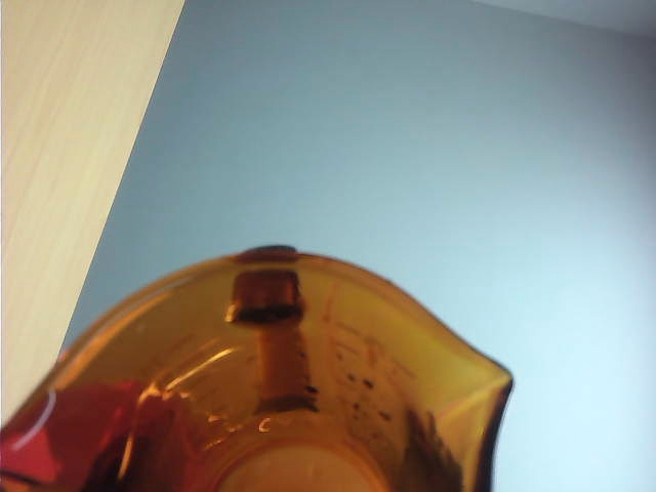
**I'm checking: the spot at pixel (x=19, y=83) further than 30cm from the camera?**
yes

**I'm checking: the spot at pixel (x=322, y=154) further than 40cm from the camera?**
yes

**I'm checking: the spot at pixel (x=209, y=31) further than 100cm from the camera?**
no

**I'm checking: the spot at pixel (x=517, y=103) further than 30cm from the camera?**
yes

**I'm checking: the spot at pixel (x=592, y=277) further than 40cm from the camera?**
yes

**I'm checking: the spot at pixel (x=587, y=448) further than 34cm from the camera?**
yes

